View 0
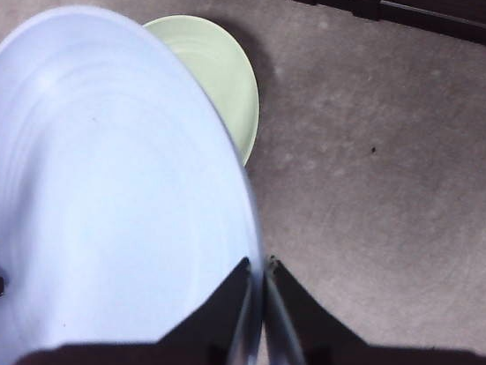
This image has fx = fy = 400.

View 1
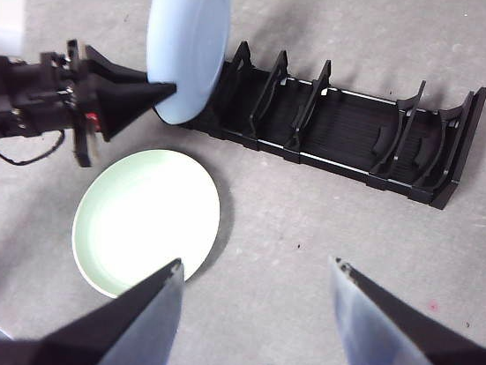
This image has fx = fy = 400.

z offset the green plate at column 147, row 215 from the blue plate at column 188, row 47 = 0.135 m
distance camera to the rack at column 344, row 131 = 0.515 m
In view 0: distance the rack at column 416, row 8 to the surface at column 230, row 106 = 0.181 m
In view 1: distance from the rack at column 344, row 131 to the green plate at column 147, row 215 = 0.285 m
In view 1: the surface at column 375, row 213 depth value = 0.472 m
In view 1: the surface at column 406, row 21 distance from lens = 0.563 m
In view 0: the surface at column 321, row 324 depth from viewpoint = 0.087 m
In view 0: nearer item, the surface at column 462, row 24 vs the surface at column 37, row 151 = the surface at column 37, row 151
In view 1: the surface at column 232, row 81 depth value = 0.548 m
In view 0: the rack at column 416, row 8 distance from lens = 0.310 m
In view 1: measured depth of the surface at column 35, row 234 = 0.575 m
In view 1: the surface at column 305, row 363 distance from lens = 0.428 m
